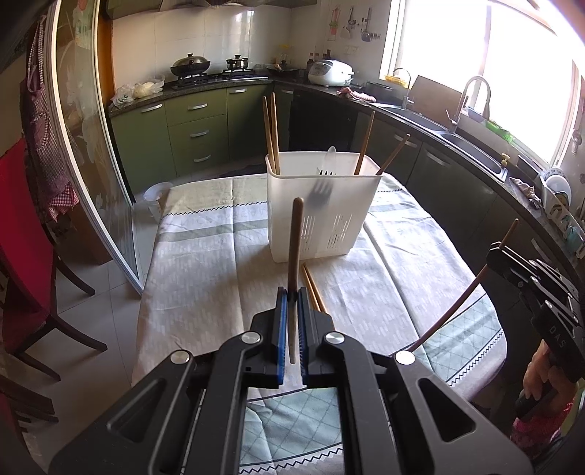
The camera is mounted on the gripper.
| d(the point at 424,83, the fork located at 322,188) | 149.4 centimeters |
| d(the light chopstick located at 293,255, the point at 178,111) | 163.5 centimeters |
| d(the point at 423,97, the point at 319,105) | 70.1 centimeters |
